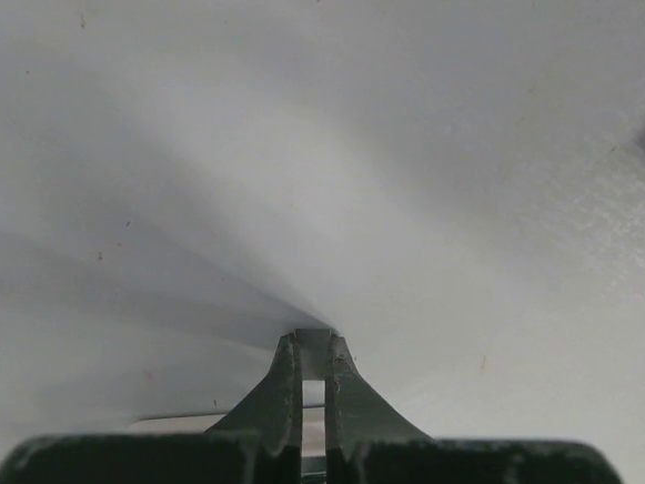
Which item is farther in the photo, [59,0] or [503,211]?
[503,211]

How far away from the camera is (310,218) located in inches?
4.65

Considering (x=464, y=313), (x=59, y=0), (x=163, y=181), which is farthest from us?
(x=464, y=313)

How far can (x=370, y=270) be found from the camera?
0.128 metres

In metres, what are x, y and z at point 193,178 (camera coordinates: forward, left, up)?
(0.111, 0.033, 0.016)

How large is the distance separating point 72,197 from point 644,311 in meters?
0.176

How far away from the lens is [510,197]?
115 mm

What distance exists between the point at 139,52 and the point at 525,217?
0.342 ft

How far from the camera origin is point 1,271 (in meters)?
0.128

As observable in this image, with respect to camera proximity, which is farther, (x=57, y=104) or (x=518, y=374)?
(x=518, y=374)

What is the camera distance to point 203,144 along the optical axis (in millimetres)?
107

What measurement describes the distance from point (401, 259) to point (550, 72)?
59 mm

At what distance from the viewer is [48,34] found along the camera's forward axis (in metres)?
0.093

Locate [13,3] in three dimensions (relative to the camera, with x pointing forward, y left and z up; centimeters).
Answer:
(9.0, 6.4, 4.9)

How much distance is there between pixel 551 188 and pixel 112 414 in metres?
0.172

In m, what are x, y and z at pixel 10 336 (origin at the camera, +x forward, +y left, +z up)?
(0.143, 0.105, -0.032)

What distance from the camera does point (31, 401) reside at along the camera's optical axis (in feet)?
0.529

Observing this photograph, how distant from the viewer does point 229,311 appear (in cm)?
13.7

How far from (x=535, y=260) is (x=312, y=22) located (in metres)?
0.090

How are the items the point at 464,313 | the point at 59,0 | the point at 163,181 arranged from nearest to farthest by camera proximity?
the point at 59,0
the point at 163,181
the point at 464,313

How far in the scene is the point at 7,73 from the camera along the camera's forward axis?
0.320 feet

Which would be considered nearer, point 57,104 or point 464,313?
point 57,104

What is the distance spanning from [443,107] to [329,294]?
0.206 ft
